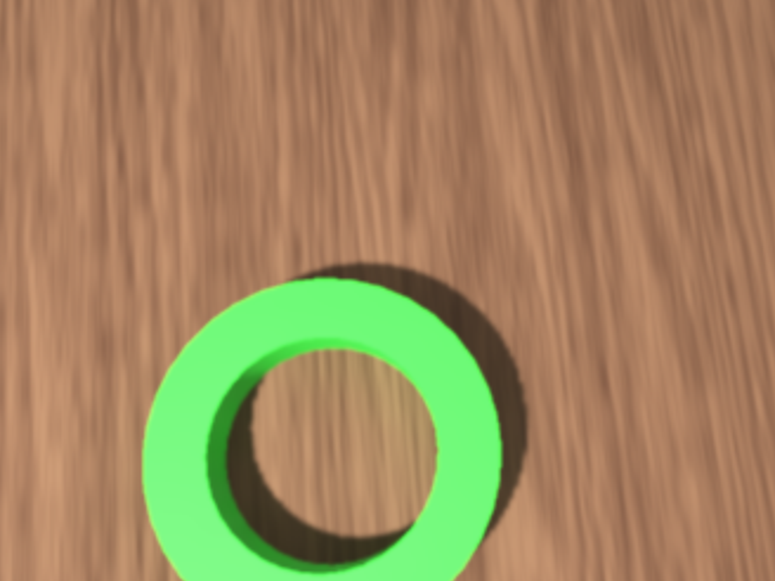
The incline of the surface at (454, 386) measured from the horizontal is 0 deg.
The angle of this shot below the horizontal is 77 deg.
